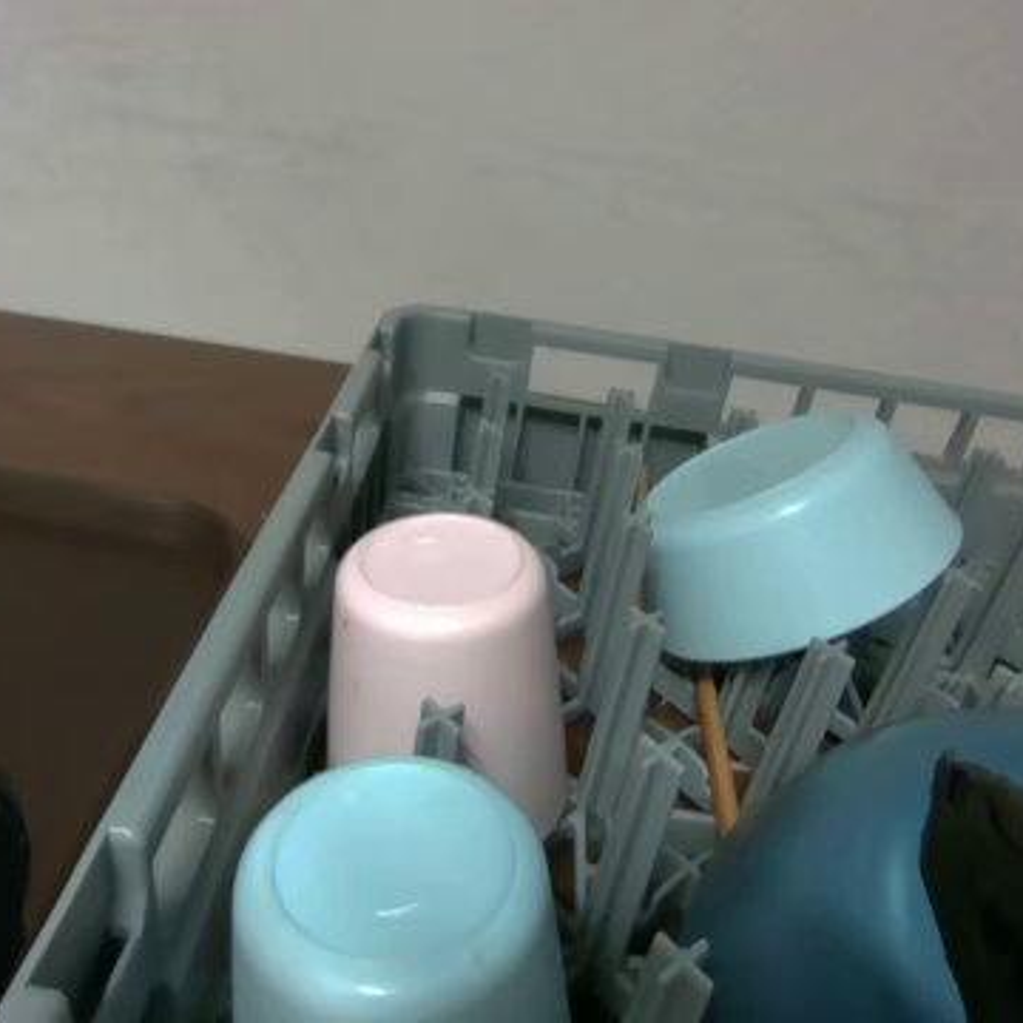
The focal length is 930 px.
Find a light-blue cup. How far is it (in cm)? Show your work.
Position in the image: (396, 922)
Endpoints: (237, 890), (549, 890)
Apparent size = 549 − 237 = 312 px
Physical size ≈ 5.5 cm
Distance from the camera = focal length × physical size ÷ apparent size = 930 × 5.5 ÷ 312 = 16.4 cm
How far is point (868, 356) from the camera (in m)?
0.575
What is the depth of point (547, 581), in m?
0.248
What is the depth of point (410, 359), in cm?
43.8
